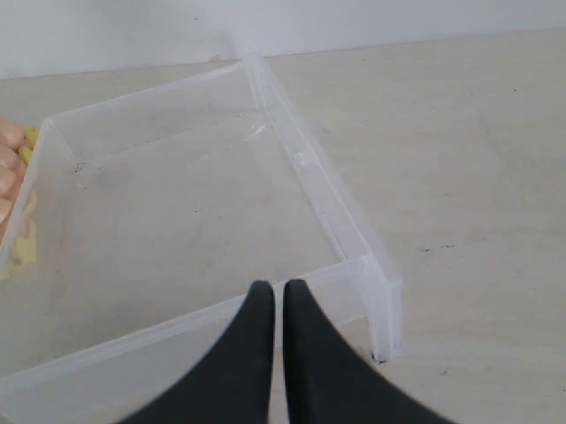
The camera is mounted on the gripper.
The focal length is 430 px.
Operator: Less than 100 centimetres between the lens and pixel x=386, y=57?
Robot: Yes.
Operator: Pixel x=97, y=271 — depth?
Robot: Approximately 36.4 centimetres.
Operator: Which of these is closer to the viewer: pixel x=455, y=90 or pixel x=478, y=20?
Robot: Pixel x=455, y=90.
Operator: Could you work out the distance between pixel x=386, y=57 and pixel x=116, y=361?
Robot: Approximately 50.6 centimetres.
